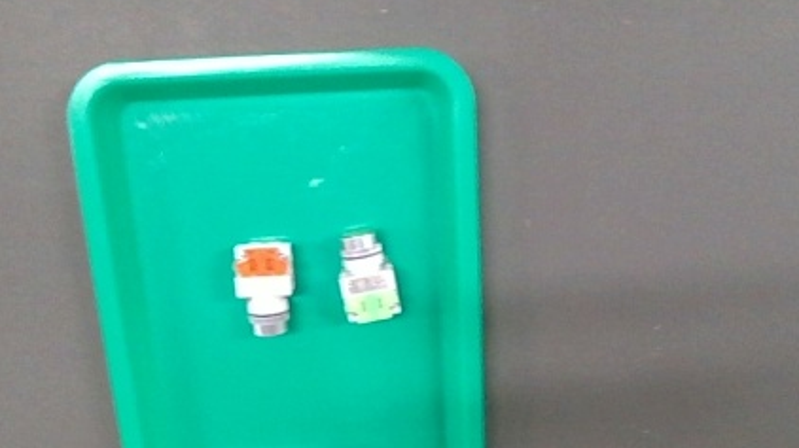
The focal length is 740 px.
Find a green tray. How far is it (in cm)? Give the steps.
Location: (336, 416)
Edges: (97, 297), (479, 277)
Size in the image = √((479 − 97)² + (297 − 277)²) = 383 px
Real size ≈ 26.4 cm
Distance from the camera = focal length × real size / size in the image = 740 × 26.4 / 383 = 51.0 cm
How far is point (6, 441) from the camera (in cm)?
55.3
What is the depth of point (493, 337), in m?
0.56
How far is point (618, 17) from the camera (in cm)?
50.2
